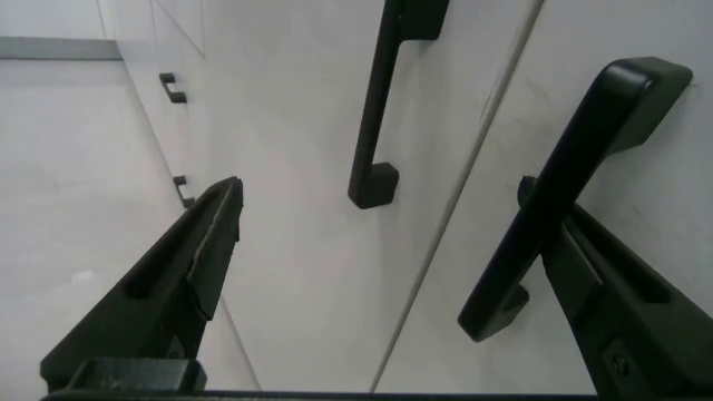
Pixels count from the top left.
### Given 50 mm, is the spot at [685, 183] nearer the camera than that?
No.

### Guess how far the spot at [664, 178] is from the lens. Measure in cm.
9.3 cm.

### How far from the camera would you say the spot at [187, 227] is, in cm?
9.4 cm.

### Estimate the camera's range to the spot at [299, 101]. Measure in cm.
25.9 cm.

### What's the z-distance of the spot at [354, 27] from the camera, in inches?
7.5 in.

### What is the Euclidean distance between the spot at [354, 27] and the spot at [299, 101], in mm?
82 mm.

